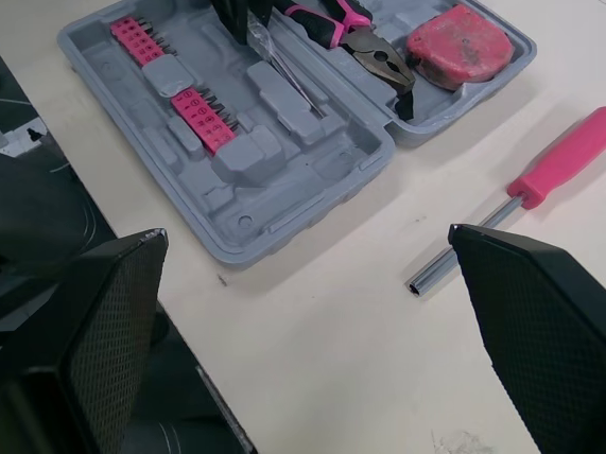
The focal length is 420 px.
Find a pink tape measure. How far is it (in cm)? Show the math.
Location: (457, 42)
Opposite edges: (419, 72), (498, 27)
Apparent span = √((498 - 419)² + (72 - 27)²) = 91 px
Actual span ≈ 5.9 cm
Depth = focal length · actual span / apparent span = 420 · 5.9 / 91 = 27.2 cm
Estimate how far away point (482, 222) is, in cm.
23.2
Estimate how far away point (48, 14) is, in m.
0.31
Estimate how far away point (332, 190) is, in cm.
22.1
